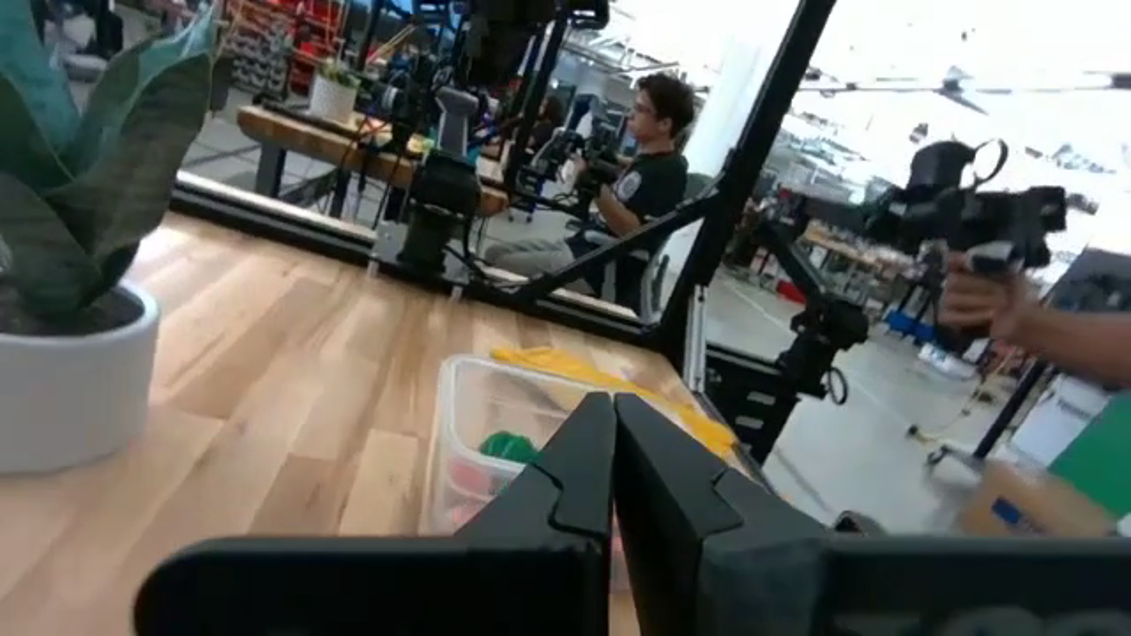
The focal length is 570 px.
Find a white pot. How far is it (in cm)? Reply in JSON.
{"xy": [331, 96], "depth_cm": 187.9}
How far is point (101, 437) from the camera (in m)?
0.30
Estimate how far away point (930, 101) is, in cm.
403.2
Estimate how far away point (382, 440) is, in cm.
40.9
